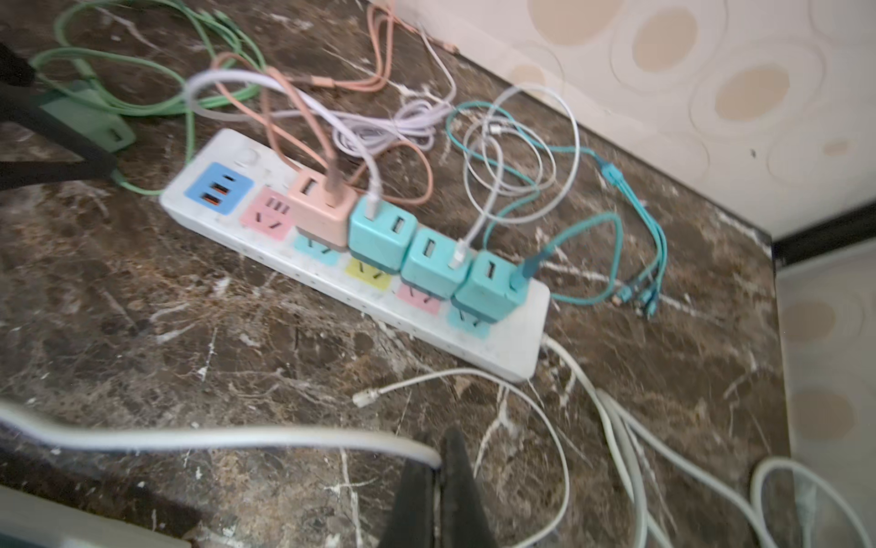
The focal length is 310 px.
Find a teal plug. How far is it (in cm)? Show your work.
Position in the image: (381, 238)
Edge pixels: (349, 222), (409, 246)
Size in the image = sqrt((409 - 349)^2 + (246 - 222)^2) = 65 px
Physical size ≈ 4.0 cm
Distance from the camera = focal length * physical size / size in the image = 310 * 4.0 / 65 = 19.1 cm
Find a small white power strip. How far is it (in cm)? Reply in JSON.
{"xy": [500, 347], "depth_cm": 23.4}
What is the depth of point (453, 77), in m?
0.377
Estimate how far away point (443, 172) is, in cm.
32.1
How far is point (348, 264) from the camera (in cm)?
23.0
